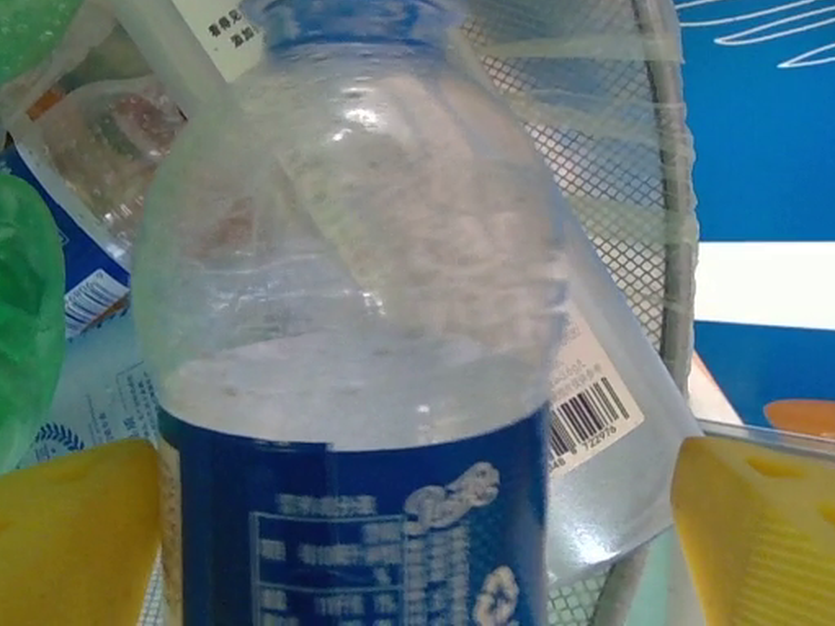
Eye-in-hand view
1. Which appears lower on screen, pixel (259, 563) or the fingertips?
In the camera image, pixel (259, 563) appears lower than the fingertips.
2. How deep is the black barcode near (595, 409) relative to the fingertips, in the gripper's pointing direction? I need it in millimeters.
Still 32 mm.
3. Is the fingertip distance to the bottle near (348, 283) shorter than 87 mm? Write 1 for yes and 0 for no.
1
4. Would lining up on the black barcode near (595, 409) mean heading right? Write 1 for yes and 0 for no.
1
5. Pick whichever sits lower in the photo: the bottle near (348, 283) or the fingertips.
The fingertips are lower in the photo.
